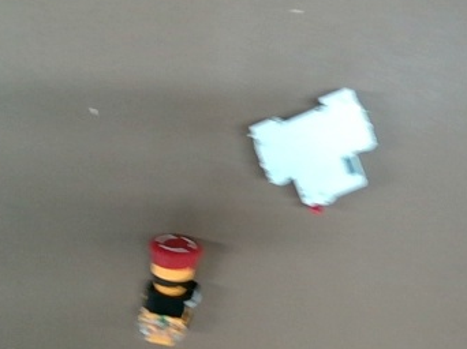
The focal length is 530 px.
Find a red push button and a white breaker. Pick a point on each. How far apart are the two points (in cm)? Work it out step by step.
Red push button: pixel (172, 288), depth ≈ 38.6 cm
White breaker: pixel (316, 153), depth ≈ 36.5 cm
Gap in the image plane ≈ 14.3 cm
Depth gap = 38.6 - 36.5 = 2.1 cm
Straight-line distance = sqrt(gap in the image plane^2 + depth gap^2) = sqrt(14.3^2 + 2.1^2) = 14.5 cm
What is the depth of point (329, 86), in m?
0.392
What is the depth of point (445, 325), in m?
0.424
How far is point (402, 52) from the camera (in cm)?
38.9
